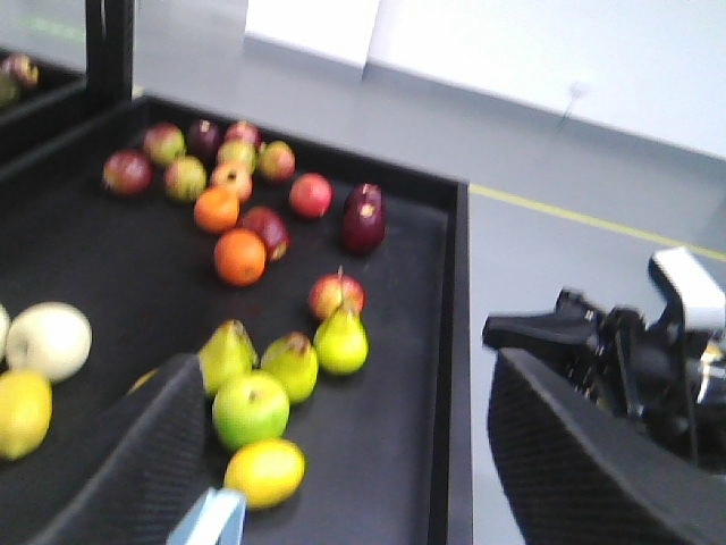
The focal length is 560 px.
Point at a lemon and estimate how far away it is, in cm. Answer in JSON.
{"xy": [266, 470], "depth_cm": 55.2}
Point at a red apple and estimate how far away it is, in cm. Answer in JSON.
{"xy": [311, 192], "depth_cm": 102.9}
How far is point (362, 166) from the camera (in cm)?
121.2
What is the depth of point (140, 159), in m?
0.987
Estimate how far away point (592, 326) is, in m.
0.427
